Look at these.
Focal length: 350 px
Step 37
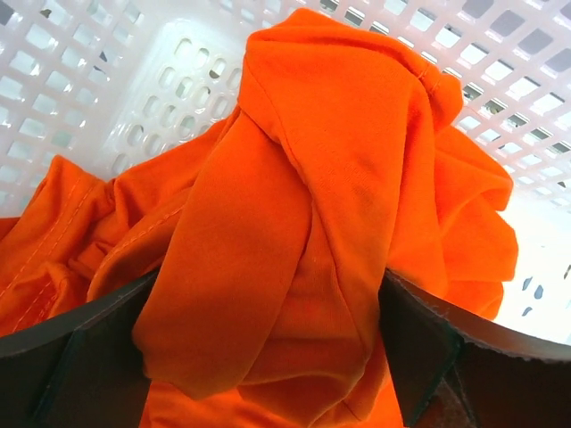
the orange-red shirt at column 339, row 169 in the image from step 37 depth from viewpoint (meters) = 0.11
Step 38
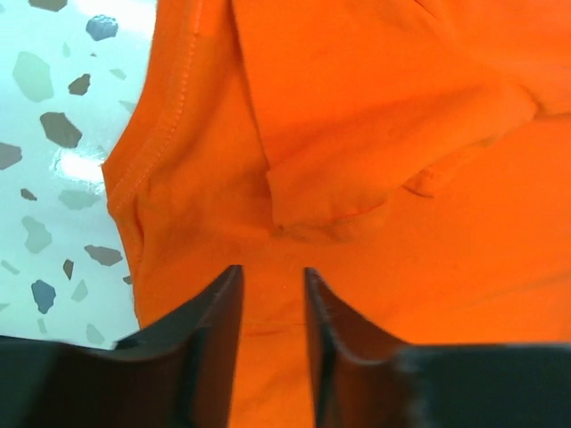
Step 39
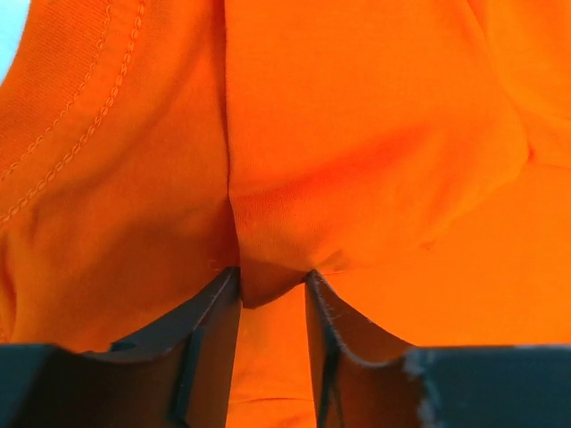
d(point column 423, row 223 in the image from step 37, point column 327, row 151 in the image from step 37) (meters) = 0.04
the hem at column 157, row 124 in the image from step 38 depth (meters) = 0.19
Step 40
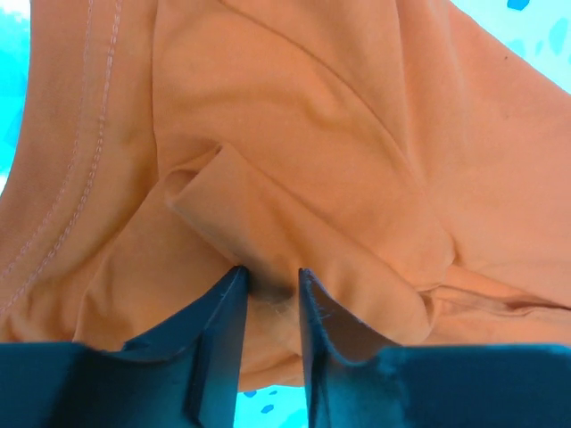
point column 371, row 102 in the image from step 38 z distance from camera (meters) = 0.21
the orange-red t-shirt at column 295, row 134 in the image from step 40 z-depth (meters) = 0.16
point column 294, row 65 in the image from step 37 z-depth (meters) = 0.11
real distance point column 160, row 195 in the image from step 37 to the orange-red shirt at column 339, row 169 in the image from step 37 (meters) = 0.09
